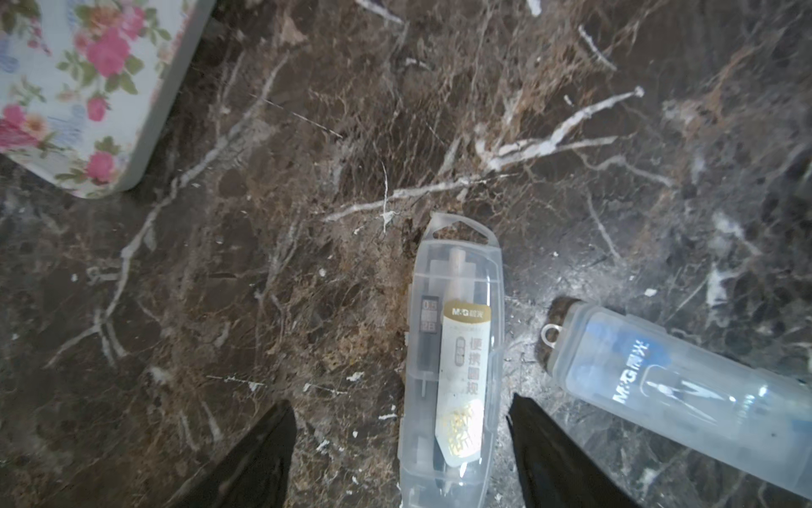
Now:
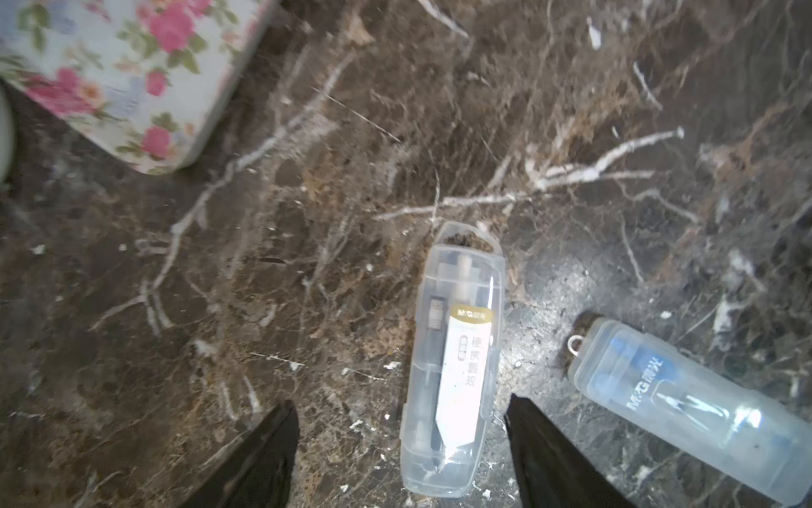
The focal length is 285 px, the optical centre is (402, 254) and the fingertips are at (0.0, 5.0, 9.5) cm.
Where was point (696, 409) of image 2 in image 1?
[695, 396]
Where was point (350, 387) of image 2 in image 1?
[313, 405]
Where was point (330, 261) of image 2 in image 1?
[281, 270]
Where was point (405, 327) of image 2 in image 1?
[365, 334]
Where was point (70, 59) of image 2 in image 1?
[15, 95]
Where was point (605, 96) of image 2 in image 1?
[553, 64]
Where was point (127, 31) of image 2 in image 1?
[67, 61]
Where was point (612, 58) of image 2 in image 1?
[555, 24]
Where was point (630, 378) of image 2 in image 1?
[614, 366]
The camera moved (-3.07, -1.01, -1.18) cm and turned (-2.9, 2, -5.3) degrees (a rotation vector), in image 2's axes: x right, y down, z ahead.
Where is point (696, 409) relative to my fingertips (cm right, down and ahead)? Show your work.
Same point in image 1: (695, 396)
Lens distortion: small
Corrected for the turn = (695, 396) rotated by (2.9, -2, 5.3) degrees = (656, 398)
Disparity in x = 656 − 696 = -40 px
Pixels from centre = 656 − 402 = 254 px
Depth = (focal length × move right − pixels from centre × move ahead) ÷ disparity = (285 × (-3.07) − 254 × (-1.18)) ÷ (-40) = (-874.95 − (-299.72)) ÷ (-40) = -575.23 ÷ (-40) = 14.4 cm
Right of the camera ≈ 14.9 cm
Down from the camera ≈ 7.3 cm
Offset = (right, down, depth) − fingertips = (14.9, 7.3, 14.4) − (0.0, 5.0, 9.5) = (14.9, 2.3, 4.9) cm
Is that point where the fingertips would close? no
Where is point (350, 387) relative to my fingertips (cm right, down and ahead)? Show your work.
Same point in image 1: (313, 405)
Lens distortion: small
Corrected for the turn = (313, 405) rotated by (2.9, -2, 5.3) degrees = (291, 380)
Disparity in x = 291 − 350 = -59 px
Pixels from centre = 291 − 402 = -111 px
Depth = (focal length × move right − pixels from centre × move ahead) ÷ disparity = (285 × (-3.07) − (-111) × (-1.18)) ÷ (-59) = (-874.95 − 130.98) ÷ (-59) = -1005.93 ÷ (-59) = 17.0 cm
Right of the camera ≈ -3.1 cm
Down from the camera ≈ 7.5 cm
Offset = (right, down, depth) − fingertips = (-3.1, 7.5, 17.0) − (0.0, 5.0, 9.5) = (-3.1, 2.5, 7.5) cm
Is that point where the fingertips would close? no
